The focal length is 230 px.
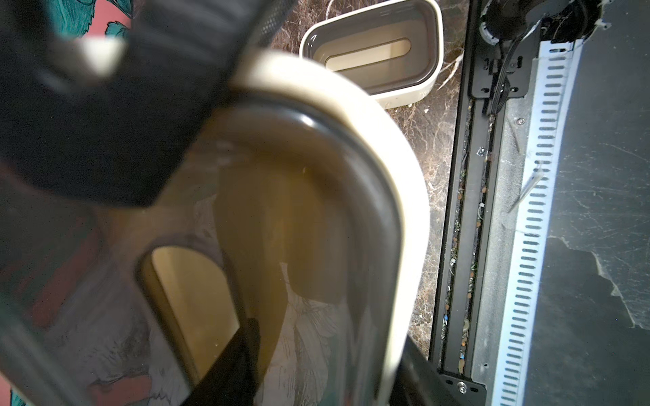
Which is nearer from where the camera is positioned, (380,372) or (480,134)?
(380,372)

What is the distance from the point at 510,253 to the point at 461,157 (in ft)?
0.502

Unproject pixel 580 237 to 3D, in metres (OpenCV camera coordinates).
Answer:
(0.360, 0.052, 0.314)

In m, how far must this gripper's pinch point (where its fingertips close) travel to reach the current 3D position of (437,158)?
0.347

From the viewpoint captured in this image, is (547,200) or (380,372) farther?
(547,200)

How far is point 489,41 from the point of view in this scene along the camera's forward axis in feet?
1.056

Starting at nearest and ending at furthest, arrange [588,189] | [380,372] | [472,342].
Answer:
[380,372] → [588,189] → [472,342]

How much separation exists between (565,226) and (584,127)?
0.128 m

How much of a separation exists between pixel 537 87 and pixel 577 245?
0.212m

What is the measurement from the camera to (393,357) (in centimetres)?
6.3

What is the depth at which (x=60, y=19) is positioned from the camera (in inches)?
17.76

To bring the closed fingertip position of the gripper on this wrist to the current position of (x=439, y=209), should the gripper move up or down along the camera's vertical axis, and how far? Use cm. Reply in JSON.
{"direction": "up", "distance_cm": 3.1}

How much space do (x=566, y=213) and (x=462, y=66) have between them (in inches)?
9.65

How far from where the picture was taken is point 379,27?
317 millimetres

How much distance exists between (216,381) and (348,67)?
0.361 m

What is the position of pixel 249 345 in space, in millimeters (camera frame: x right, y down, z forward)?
(-24, 48, 79)

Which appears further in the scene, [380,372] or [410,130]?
[410,130]

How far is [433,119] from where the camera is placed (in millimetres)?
364

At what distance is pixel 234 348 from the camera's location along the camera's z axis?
0.074m

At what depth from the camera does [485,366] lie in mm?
360

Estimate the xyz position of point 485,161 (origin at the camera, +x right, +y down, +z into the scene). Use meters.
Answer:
(0.254, -0.051, 0.347)

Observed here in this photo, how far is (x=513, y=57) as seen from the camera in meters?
0.317

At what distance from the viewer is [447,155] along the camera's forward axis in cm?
36.1

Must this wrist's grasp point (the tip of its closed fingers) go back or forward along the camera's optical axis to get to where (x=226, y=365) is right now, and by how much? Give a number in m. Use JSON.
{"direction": "back", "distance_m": 0.027}

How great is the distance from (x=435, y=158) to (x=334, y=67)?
0.207m

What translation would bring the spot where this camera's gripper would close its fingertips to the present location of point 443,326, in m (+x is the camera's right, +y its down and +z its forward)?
(0.207, 0.151, 0.283)

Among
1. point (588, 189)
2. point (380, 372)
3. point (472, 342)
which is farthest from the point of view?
point (472, 342)
